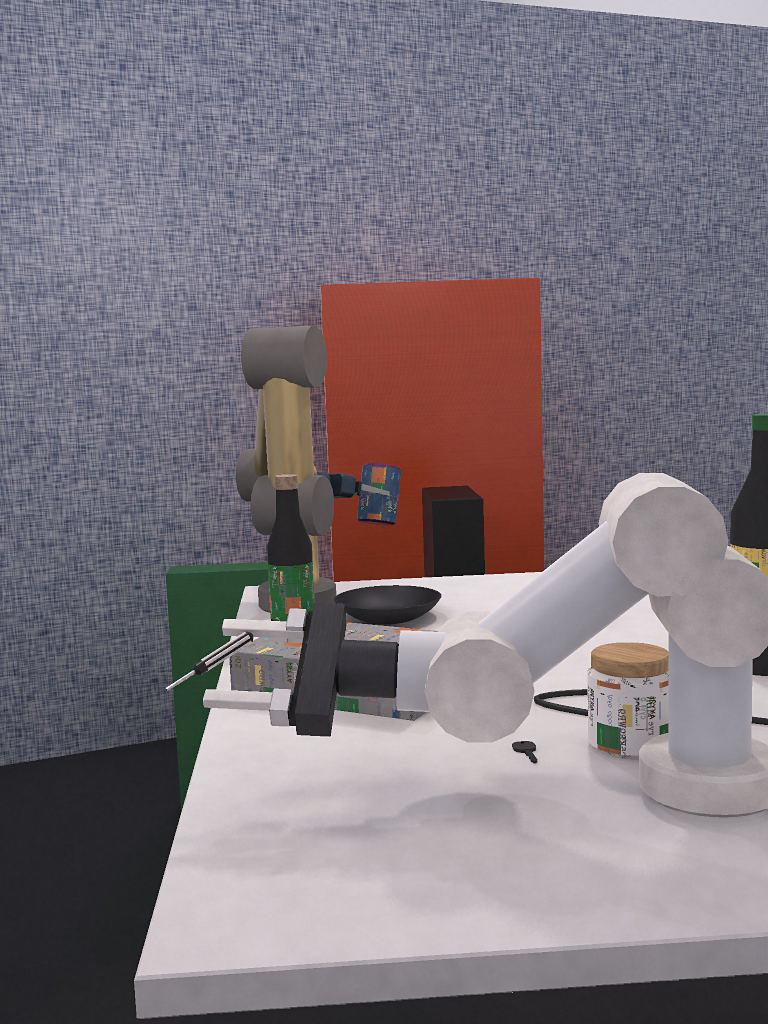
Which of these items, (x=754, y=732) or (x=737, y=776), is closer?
(x=737, y=776)

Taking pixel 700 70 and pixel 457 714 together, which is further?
pixel 700 70

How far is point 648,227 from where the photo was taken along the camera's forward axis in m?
4.217

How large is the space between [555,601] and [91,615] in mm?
2928

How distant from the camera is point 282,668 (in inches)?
48.34

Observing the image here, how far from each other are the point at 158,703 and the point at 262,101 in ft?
6.715

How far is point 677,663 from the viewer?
3.027ft

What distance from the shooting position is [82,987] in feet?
7.485

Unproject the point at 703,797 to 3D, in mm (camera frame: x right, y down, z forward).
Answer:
(262, 234, 897)

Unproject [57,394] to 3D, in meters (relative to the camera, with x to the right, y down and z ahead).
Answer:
(-1.041, -0.375, 3.480)

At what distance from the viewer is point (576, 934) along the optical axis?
0.729m

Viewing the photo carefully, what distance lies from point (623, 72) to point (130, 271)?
2.008m

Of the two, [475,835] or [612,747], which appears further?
[612,747]

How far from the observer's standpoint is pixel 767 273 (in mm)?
4452

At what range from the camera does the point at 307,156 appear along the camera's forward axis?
3686 mm

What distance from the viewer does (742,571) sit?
875mm

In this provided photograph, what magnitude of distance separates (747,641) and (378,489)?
1164mm
